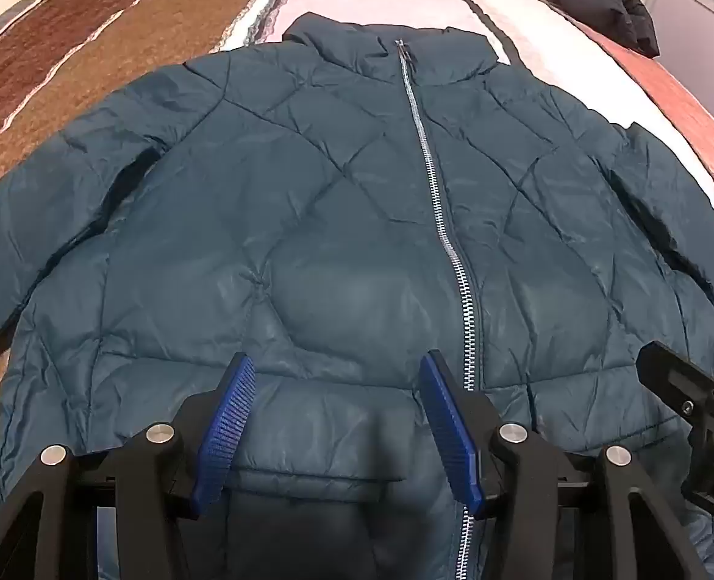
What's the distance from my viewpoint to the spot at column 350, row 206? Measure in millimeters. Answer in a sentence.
The range from the camera to the spot at column 350, row 206 is 235 mm.
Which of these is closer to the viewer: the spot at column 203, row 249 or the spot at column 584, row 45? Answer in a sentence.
The nearer to the camera, of the spot at column 203, row 249 and the spot at column 584, row 45, is the spot at column 203, row 249.
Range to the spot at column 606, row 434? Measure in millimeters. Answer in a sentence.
From where the picture was taken, the spot at column 606, row 434 is about 180 mm away.
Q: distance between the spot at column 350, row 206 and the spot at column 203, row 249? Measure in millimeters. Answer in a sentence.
The spot at column 203, row 249 lies at a distance from the spot at column 350, row 206 of about 94 mm.
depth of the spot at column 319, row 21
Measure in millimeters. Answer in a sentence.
The spot at column 319, row 21 is at a depth of 355 mm.
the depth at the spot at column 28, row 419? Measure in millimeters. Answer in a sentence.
Along the camera's viewing axis, the spot at column 28, row 419 is 140 mm out.
